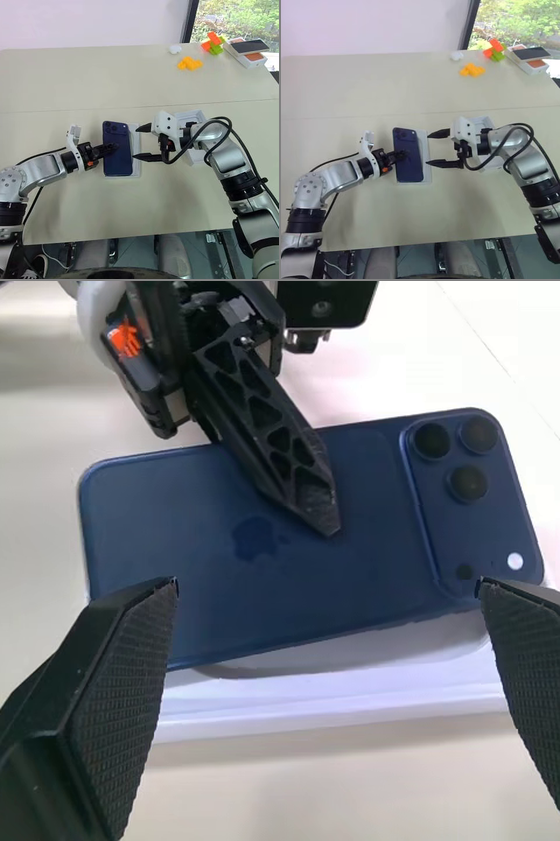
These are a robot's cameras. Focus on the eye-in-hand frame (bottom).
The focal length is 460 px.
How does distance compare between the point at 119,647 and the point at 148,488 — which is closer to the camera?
the point at 119,647

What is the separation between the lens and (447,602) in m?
0.160

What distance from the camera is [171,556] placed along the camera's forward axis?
0.157 m

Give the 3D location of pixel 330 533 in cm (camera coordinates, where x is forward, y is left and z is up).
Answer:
(15.7, -1.7, 0.9)

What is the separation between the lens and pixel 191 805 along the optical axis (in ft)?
0.474

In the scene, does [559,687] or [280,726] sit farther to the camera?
[280,726]

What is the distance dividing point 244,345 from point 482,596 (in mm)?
113

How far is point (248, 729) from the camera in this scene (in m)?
0.157

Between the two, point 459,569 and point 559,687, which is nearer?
point 559,687

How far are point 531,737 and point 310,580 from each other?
0.088m

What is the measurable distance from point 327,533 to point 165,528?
0.055m

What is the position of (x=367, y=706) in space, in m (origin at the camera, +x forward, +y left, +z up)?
(0.162, -0.031, -0.051)

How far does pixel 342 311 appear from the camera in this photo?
0.620 ft

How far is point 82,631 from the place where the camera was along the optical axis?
2.80 inches

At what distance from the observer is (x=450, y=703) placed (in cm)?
16.5

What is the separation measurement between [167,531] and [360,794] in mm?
108

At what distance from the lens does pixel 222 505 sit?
0.522ft

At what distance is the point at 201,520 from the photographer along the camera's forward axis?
0.159 meters

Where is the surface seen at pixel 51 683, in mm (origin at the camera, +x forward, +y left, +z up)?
(62, 31, -16)

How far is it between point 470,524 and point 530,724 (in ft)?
0.329

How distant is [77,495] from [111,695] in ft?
0.389
